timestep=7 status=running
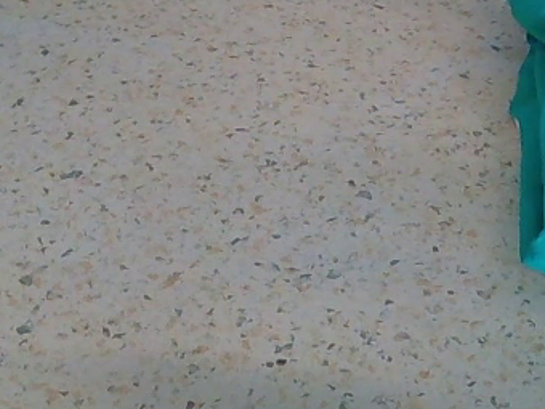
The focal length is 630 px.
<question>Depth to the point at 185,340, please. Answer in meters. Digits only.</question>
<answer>0.182</answer>
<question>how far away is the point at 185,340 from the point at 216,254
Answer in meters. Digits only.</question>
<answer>0.031</answer>
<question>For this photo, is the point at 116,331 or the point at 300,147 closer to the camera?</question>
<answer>point at 116,331</answer>
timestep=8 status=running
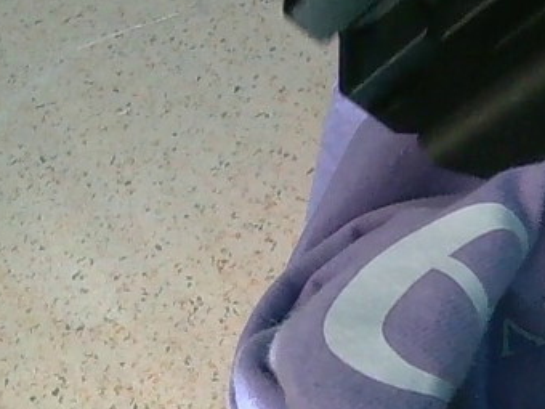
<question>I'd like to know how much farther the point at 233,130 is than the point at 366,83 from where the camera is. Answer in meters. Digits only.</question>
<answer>0.204</answer>
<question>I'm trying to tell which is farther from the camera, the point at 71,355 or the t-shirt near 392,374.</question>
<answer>point at 71,355</answer>
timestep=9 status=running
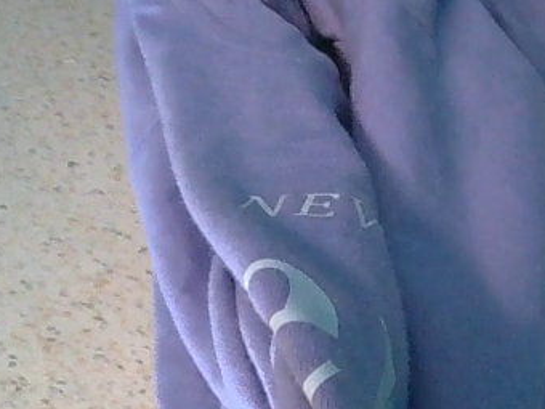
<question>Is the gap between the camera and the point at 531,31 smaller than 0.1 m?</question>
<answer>No.</answer>
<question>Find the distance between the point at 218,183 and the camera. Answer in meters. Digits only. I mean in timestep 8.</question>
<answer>0.310</answer>
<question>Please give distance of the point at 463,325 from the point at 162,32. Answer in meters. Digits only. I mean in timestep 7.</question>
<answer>0.181</answer>
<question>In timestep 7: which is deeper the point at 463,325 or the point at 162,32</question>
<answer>point at 162,32</answer>
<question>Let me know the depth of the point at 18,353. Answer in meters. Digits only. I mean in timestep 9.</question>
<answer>0.291</answer>
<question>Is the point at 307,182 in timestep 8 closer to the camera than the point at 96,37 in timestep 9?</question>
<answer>Yes.</answer>
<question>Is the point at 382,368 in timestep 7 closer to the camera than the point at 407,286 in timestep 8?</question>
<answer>No.</answer>
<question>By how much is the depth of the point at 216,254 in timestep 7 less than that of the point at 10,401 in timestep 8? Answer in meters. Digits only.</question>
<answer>0.100</answer>
